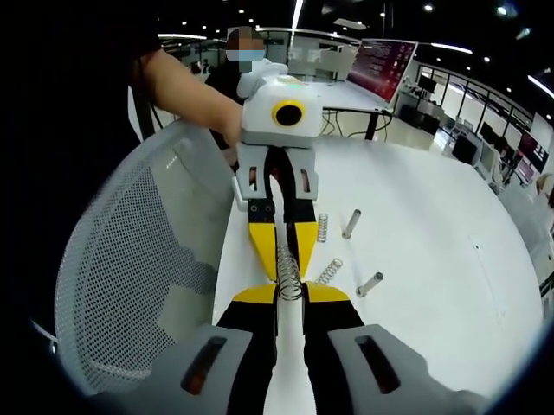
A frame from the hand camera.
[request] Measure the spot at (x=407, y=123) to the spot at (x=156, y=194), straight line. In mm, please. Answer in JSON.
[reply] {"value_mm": 5395}
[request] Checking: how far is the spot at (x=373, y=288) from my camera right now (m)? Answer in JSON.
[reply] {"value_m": 0.225}
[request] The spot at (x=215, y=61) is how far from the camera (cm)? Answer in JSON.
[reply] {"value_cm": 382.1}
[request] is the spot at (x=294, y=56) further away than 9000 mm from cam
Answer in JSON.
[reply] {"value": false}
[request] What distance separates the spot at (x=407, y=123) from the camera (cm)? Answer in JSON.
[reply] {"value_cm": 375.5}
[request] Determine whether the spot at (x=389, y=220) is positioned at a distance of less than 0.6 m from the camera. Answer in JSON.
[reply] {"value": true}
